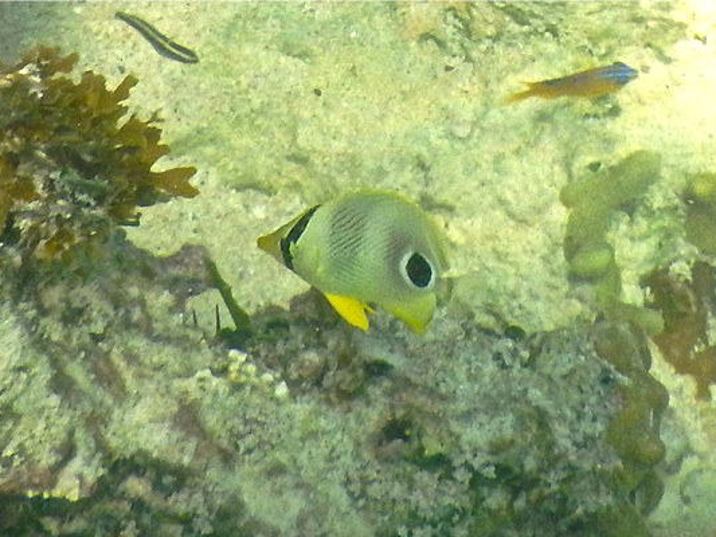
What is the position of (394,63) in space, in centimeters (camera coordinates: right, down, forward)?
(24, -135, 432)

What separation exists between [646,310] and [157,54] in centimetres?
329

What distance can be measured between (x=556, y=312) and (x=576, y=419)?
108 centimetres

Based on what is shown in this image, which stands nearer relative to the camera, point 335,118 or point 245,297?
point 245,297

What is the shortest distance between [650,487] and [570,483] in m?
0.78

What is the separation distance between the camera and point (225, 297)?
10.2ft

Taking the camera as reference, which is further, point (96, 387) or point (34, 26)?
point (34, 26)

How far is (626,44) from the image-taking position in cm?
450

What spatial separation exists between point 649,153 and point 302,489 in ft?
9.78

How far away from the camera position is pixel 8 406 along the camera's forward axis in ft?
7.60

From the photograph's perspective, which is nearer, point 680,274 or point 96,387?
point 96,387

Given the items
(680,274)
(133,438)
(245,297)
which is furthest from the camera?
(680,274)

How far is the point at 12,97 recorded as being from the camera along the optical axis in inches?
104

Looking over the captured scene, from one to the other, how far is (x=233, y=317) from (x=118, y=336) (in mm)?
542

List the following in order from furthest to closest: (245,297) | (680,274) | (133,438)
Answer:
(680,274)
(245,297)
(133,438)

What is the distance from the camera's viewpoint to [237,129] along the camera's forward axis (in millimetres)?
3986

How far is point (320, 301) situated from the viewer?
307 centimetres

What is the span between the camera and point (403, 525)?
278 cm

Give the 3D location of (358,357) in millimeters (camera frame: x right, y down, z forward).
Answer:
(0, 398, 2930)

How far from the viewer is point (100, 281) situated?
274cm

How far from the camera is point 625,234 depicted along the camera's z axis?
4201mm

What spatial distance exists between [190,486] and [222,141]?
6.91 feet

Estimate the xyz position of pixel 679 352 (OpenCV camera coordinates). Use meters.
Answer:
(1.94, 0.51, 3.96)
